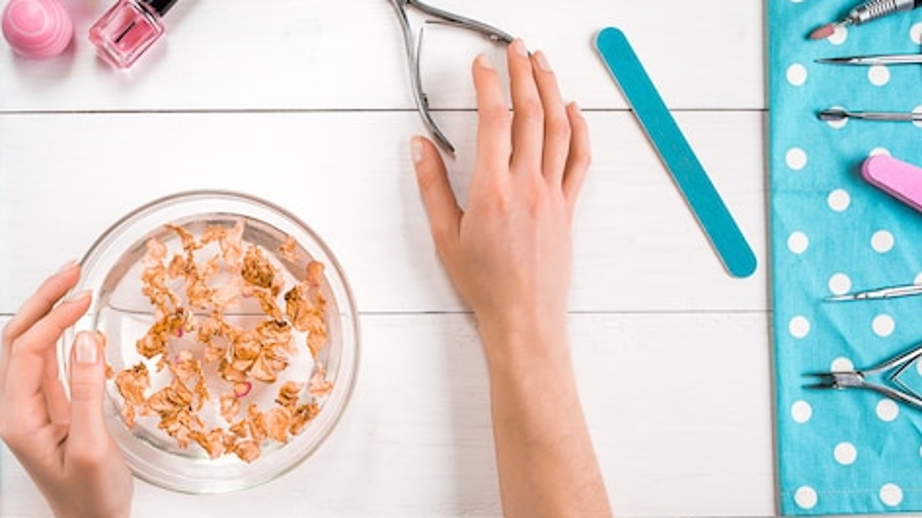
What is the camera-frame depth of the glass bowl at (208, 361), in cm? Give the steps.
Edge pixels: (208, 190), (208, 494)
True size across the line of sight ≈ 22.9 cm
Size in pixels = 494 - 190 = 304 px
Focal length ≈ 910 px
Distance = focal length * true size / size in pixels = 910 * 22.9 / 304 = 68.5 cm
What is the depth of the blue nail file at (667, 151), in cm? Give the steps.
Edge pixels: (601, 28), (749, 276)
True size across the line of sight ≈ 23.1 cm
Size in pixels = sqrt((749 - 601)^2 + (276 - 28)^2) = 289 px
Distance = focal length * true size / size in pixels = 910 * 23.1 / 289 = 72.7 cm
